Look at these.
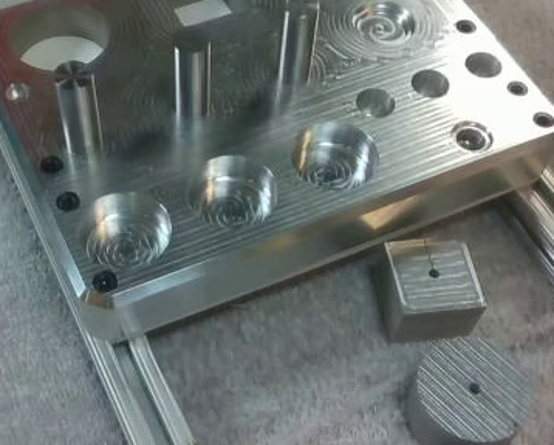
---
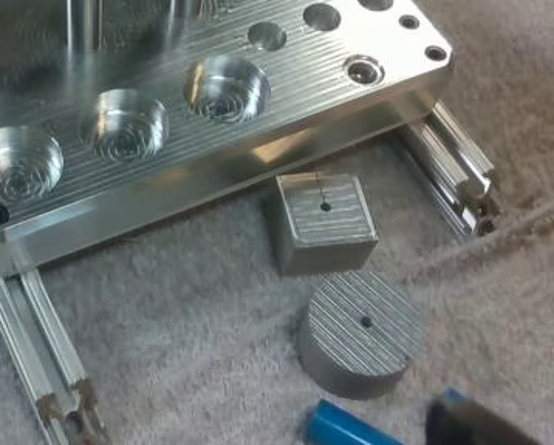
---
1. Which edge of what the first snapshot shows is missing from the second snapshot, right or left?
Left.
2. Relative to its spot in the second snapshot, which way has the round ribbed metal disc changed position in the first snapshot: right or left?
Right.
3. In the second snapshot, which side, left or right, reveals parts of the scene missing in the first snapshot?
Right.
